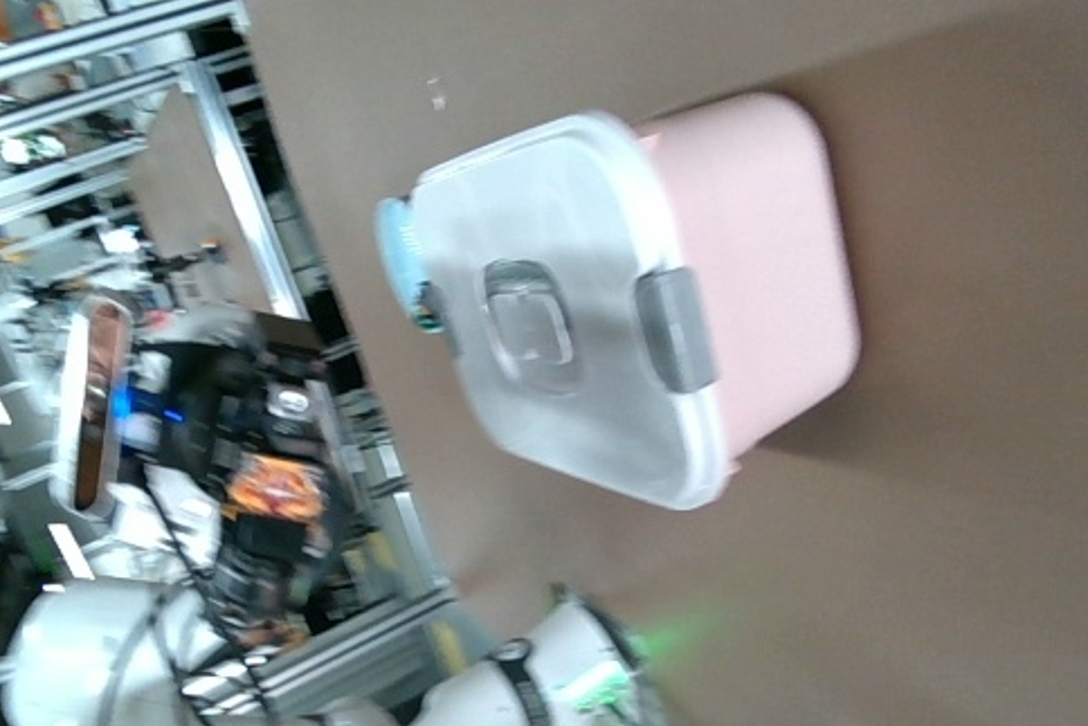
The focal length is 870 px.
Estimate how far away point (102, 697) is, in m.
0.745
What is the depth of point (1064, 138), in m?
0.383
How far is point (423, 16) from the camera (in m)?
0.868
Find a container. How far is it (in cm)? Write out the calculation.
Location: (626, 302)
Opposite edges: (588, 112), (659, 506)
Apparent size = sqrt((659 - 588)^2 + (506 - 112)^2) = 400 px
Actual size: about 23.0 cm
Distance from the camera = focal length * actual size / apparent size = 870 * 23.0 / 400 = 50.0 cm
